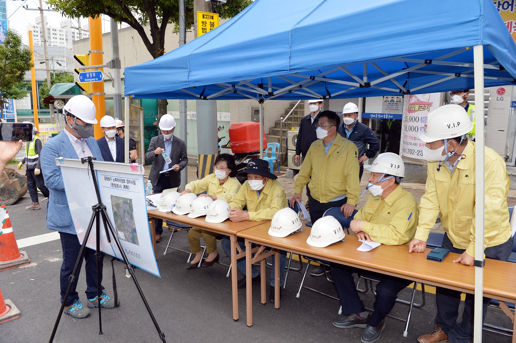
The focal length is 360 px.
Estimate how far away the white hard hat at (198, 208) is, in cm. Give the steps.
Edge pixels: (204, 196), (194, 218)
True span ≈ 26.5 cm
Span in pixels = √((204 - 194)² + (218 - 196)²) = 24 px
Distance = focal length × true span / span in pixels = 360 × 26.5 / 24 = 397.5 cm
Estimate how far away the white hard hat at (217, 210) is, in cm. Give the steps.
Edge pixels: (207, 210), (230, 210)
True span ≈ 23.4 cm
Span in pixels = 230 - 207 = 23 px
Distance = focal length × true span / span in pixels = 360 × 23.4 / 23 = 366.3 cm
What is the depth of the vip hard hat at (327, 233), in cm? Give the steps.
Edge pixels: (306, 241), (341, 226)
True span ≈ 32.0 cm
Span in pixels = √((341 - 306)² + (241 - 226)²) = 38 px
Distance = focal length × true span / span in pixels = 360 × 32.0 / 38 = 303.2 cm
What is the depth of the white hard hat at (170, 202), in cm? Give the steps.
Edge pixels: (175, 191), (162, 211)
True span ≈ 28.3 cm
Span in pixels = √((175 - 162)² + (211 - 191)²) = 24 px
Distance = focal length × true span / span in pixels = 360 × 28.3 / 24 = 424.5 cm
